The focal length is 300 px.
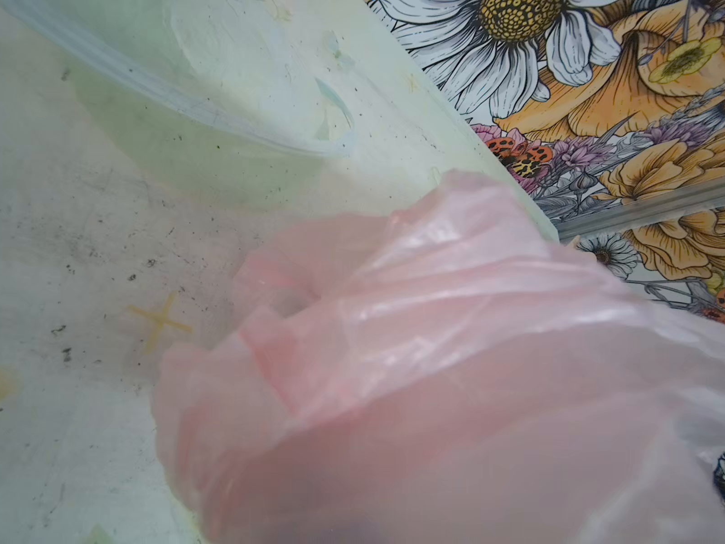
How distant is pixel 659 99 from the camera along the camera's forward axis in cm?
52.8

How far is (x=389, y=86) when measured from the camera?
0.387 metres

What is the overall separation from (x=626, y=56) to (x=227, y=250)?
23.46 inches

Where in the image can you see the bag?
(442, 376)

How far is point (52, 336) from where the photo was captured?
12.0 cm

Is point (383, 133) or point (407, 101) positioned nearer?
point (383, 133)

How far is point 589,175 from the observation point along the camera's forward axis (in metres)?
0.684

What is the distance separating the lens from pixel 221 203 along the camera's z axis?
191mm

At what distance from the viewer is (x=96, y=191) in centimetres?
14.2

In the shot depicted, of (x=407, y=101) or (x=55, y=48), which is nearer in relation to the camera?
(x=55, y=48)

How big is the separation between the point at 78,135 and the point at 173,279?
8.5 cm

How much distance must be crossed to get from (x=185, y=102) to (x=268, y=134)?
0.203 feet

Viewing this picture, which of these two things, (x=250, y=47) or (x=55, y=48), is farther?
(x=250, y=47)

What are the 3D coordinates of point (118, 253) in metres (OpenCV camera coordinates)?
(-0.127, -0.009, 0.144)

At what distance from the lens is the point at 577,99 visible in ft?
1.726

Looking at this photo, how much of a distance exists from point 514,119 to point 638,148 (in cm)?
24.7

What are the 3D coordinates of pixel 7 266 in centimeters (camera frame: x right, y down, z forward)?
(-15.3, -0.2, 11.3)

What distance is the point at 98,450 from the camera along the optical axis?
0.409ft
